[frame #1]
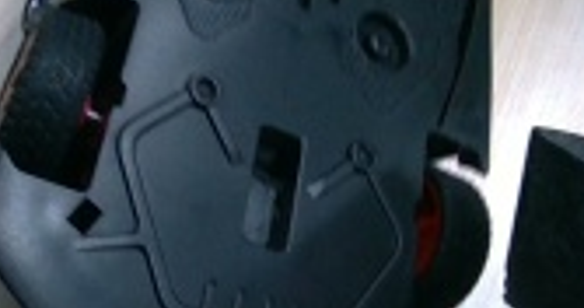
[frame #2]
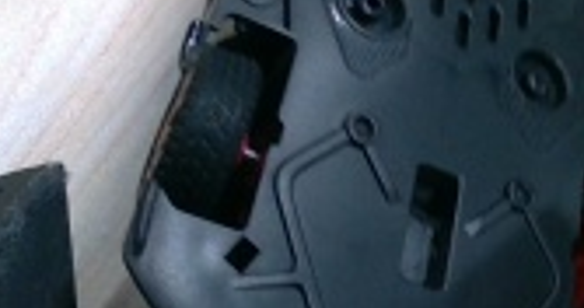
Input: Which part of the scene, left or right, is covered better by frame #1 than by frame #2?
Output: Right.
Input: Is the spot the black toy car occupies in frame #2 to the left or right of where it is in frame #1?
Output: Right.
